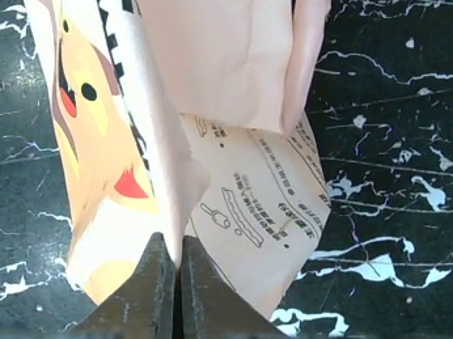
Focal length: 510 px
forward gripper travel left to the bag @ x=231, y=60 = 7 centimetres
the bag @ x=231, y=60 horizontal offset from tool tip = right 2 centimetres
